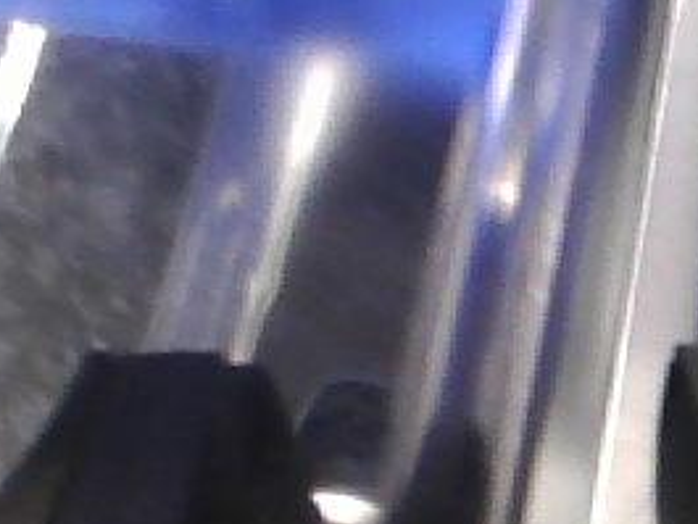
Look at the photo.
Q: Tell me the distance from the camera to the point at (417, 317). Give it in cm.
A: ~20.6 cm.
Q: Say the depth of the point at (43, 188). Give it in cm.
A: ~23.3 cm.
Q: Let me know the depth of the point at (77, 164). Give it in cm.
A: ~23.3 cm.
